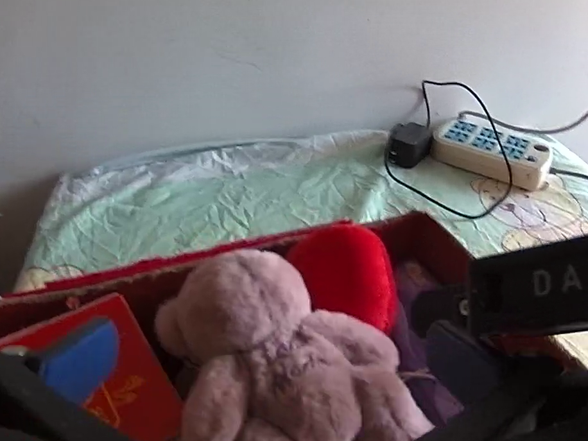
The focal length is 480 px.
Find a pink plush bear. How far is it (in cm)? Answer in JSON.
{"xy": [288, 380], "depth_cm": 17.8}
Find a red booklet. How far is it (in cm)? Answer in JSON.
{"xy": [138, 401], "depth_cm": 19.2}
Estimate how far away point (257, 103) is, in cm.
62.2
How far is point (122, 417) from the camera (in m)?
0.19
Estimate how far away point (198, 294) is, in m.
0.20
